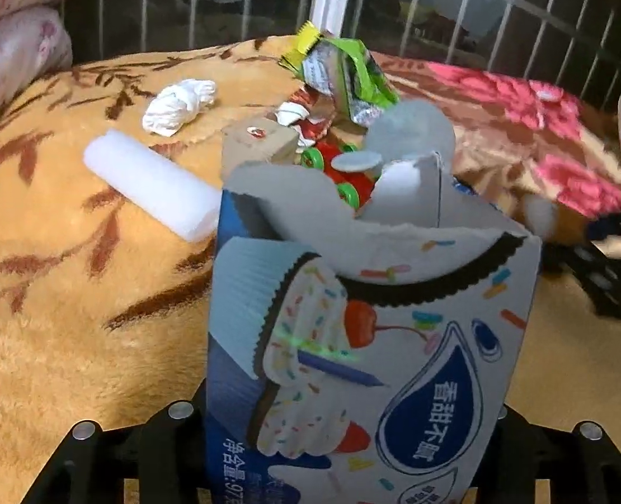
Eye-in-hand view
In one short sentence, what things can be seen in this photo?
A torn blue-and-white carton with cupcake pictures, a white cylinder, a crumpled white bundle, a green wrapper, a small red-and-green item, a beige block and a translucent rounded item are on a floral blanket, with black gripper parts at the bottom edge.
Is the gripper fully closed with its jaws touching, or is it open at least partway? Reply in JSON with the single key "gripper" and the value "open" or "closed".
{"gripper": "open"}
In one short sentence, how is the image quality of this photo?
The picture is somewhat soft and grainy, with the dark object at the right edge looking blurred.
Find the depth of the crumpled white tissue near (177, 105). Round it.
about 23 cm
